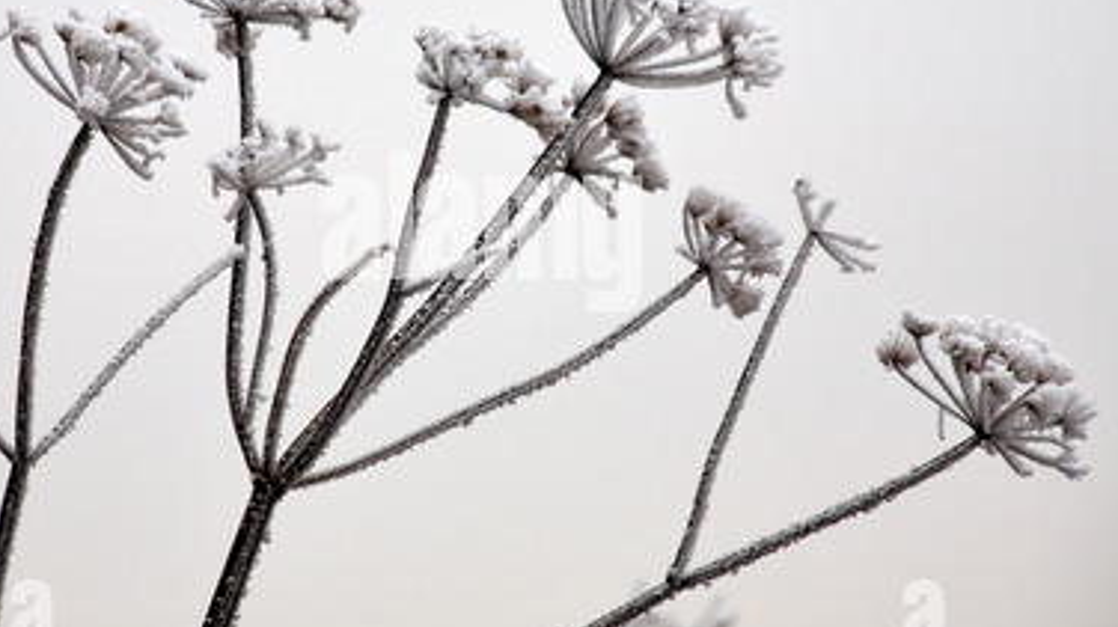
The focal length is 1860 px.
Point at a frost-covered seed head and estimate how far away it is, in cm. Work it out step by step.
Pixel: (108, 78)
Opposite edges: (10, 13), (182, 126)
Apparent span = √((182 − 10)² + (126 − 13)²) = 206 px
Actual span ≈ 7.0 cm
Depth = focal length × actual span / apparent span = 1860 × 7.0 / 206 = 63.2 cm
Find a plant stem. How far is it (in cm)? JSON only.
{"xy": [25, 417], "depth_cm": 62.7}
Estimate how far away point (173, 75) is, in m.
0.63
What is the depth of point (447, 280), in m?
0.64
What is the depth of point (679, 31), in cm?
63.8
